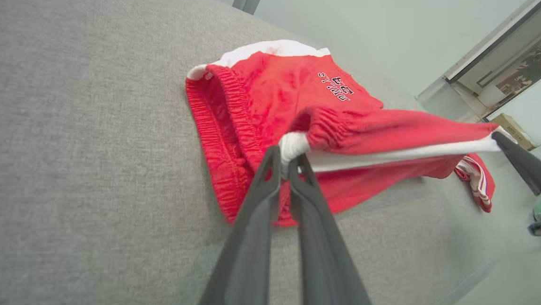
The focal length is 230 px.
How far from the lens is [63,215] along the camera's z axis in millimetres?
111

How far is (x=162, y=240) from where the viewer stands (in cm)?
12.7

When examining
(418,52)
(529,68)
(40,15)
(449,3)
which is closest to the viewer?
(40,15)

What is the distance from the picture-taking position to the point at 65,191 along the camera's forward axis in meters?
0.116

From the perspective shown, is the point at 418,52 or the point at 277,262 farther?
the point at 418,52

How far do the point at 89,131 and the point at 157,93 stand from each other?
2.10 inches

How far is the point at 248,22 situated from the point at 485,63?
4.865 meters

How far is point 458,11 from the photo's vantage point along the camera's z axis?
73.6cm

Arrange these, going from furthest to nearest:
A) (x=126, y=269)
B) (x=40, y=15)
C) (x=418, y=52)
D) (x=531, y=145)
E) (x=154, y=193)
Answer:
(x=531, y=145) → (x=418, y=52) → (x=40, y=15) → (x=154, y=193) → (x=126, y=269)

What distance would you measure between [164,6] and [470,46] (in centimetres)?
114.9

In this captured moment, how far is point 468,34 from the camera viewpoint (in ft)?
2.667

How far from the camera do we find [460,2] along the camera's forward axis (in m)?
0.707

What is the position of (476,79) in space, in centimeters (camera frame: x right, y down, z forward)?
(349.4, -123.1, 361.7)

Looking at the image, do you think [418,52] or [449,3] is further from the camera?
[418,52]

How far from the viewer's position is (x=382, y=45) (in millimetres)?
826

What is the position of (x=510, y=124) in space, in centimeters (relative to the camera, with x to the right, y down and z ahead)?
(301.7, -35.0, 264.9)

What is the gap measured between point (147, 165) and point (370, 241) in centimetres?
19.1

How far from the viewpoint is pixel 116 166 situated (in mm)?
133

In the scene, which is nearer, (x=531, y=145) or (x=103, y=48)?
(x=103, y=48)

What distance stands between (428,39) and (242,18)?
85.1cm

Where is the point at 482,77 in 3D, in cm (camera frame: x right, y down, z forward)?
(357.6, -125.5, 357.8)

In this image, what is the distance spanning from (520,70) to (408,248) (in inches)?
195.98

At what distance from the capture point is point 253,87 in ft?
0.651
